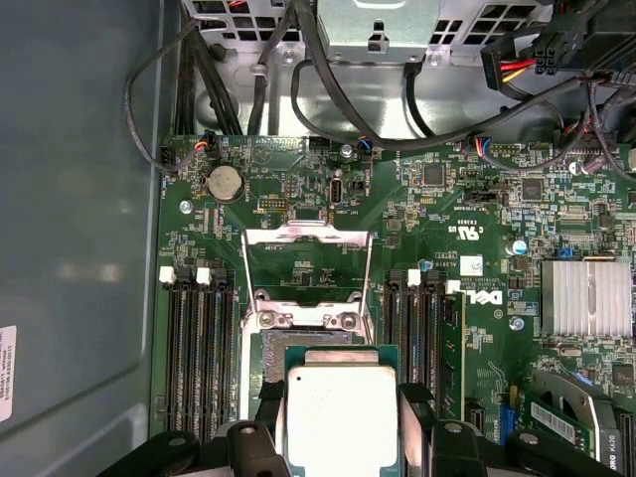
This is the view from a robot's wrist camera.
Prompt: At what distance from the camera does the surface at <253, 188> appear?
Response: roughly 23.4 cm

Prompt: Give an estimate of the distance between the surface at <447, 174> and the surface at <588, 131>.
Response: roughly 8.5 cm

Prompt: Which of the surface at <588, 131> and the surface at <88, 100> is at the greater distance from the camera?
Response: the surface at <588, 131>

Prompt: Distance, the surface at <616, 155> to the surface at <88, 100>?
Response: roughly 28.2 cm

Prompt: Estimate depth: the surface at <616, 155>.
Response: roughly 23.1 cm

Prompt: At what distance from the camera does the surface at <603, 107> appear?
Response: roughly 21.8 cm

